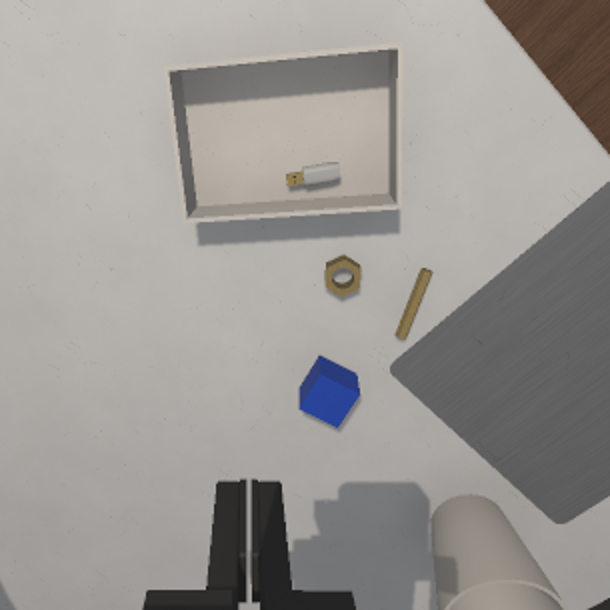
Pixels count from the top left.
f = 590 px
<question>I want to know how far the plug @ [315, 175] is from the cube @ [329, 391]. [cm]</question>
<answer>Straight line: 16.2 centimeters.</answer>
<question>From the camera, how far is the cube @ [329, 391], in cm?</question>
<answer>It's about 45.3 centimeters away.</answer>
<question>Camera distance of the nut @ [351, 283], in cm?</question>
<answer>Close to 45.0 centimeters.</answer>
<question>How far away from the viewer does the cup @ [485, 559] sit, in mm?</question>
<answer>Maybe 449 millimeters.</answer>
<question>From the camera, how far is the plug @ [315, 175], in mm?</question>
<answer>I'd estimate 414 millimeters.</answer>
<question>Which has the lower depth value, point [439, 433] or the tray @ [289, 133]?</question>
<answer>The tray @ [289, 133] is closer.</answer>
